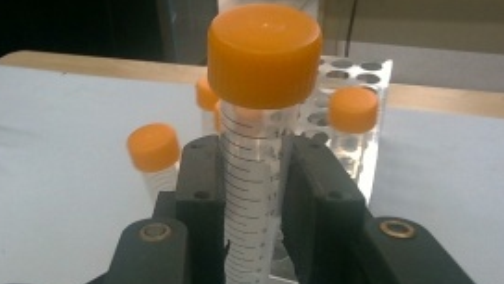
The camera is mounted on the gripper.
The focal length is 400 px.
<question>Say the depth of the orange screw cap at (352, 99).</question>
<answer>Looks like 171 mm.</answer>
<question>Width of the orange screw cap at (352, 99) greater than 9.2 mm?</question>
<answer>yes</answer>
